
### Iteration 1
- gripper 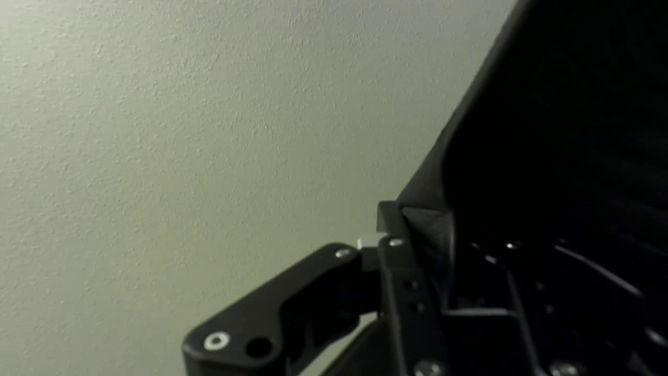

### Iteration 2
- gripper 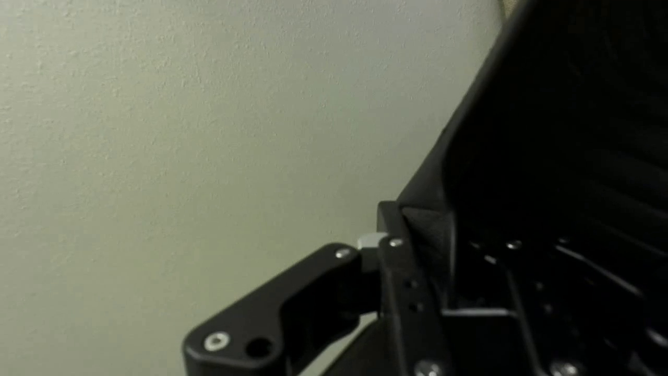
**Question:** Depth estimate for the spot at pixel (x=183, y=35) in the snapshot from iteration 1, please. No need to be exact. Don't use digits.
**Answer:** Twenty-five inches

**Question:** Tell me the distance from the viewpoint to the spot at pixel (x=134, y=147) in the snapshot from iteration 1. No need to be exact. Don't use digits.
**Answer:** Twenty-five inches


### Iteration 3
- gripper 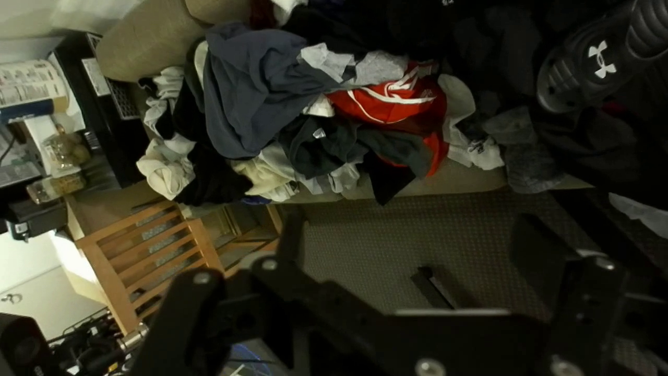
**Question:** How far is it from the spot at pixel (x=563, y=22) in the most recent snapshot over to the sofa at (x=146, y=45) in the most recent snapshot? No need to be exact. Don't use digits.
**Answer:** Forty-five inches

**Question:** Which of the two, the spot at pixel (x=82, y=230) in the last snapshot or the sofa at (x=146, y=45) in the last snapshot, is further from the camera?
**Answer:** The spot at pixel (x=82, y=230) in the last snapshot

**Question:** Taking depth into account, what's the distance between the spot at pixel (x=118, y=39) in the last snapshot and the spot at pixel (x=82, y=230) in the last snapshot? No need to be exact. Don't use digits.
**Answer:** Fifty inches

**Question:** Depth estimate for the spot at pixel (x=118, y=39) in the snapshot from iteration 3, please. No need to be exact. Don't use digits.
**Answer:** Fifty-two inches

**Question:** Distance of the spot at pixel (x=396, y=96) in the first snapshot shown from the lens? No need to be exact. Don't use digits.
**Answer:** Thirty inches

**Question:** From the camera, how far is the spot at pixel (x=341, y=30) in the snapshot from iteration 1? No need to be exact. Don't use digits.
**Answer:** Twenty-seven inches

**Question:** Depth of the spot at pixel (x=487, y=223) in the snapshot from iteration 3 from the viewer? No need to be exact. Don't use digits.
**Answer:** Fifty-eight inches

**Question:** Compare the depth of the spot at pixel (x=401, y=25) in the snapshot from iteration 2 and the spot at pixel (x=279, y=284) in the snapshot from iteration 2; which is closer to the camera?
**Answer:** The spot at pixel (x=279, y=284) in the snapshot from iteration 2

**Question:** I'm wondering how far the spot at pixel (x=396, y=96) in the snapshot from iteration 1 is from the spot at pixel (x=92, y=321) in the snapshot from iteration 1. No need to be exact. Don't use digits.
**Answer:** Twenty-eight inches

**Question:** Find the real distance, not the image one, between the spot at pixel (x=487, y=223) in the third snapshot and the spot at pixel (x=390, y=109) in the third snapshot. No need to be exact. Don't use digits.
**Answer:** Thirty-three inches

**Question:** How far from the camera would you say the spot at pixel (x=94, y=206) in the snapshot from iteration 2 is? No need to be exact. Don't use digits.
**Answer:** Twenty-five inches

